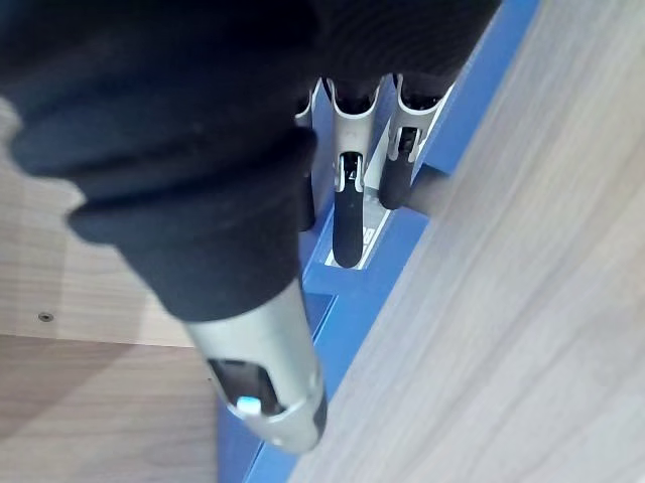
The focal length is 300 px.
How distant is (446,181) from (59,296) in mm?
406

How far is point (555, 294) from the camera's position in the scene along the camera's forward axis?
11.6cm

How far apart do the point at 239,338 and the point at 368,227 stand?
0.374 feet

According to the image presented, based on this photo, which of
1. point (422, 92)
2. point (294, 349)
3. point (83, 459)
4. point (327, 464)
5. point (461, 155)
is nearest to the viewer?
point (294, 349)

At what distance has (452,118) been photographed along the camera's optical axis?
0.15m

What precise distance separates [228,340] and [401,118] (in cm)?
9.3

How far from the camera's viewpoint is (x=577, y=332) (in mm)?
108

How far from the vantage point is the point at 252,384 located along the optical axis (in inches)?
2.71

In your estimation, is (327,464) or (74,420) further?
(74,420)

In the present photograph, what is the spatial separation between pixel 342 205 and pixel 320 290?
58mm

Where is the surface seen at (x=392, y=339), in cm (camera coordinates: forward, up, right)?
(19.0, -5.4, 4.9)

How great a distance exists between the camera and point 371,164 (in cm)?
14.2

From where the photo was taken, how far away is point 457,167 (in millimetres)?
169

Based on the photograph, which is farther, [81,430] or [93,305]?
[93,305]

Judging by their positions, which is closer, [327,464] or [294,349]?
[294,349]

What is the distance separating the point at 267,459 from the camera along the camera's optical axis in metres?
0.24

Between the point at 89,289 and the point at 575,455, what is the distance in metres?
0.43

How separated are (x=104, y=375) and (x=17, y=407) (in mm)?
80

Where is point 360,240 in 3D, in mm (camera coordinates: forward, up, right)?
(147, 6, 23)

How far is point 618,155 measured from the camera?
4.15 inches

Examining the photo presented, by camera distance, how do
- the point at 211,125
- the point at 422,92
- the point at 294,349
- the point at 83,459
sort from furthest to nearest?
the point at 83,459, the point at 422,92, the point at 294,349, the point at 211,125

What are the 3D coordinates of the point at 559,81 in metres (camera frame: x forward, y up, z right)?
(0.128, 0.073, 0.105)

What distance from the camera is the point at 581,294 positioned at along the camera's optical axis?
109 millimetres
